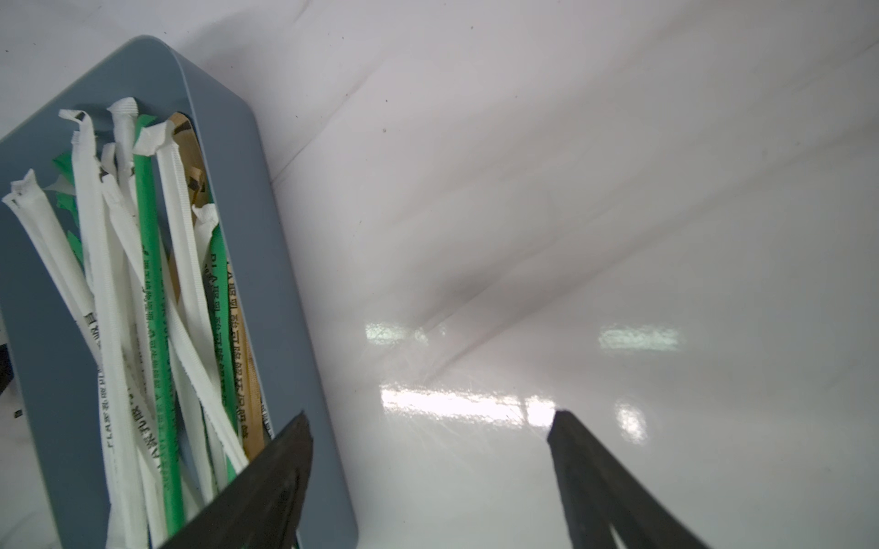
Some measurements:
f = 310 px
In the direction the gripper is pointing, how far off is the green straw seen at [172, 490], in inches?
Close to 1.0 in.
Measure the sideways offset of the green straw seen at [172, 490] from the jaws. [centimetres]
Around 12.5 cm left.
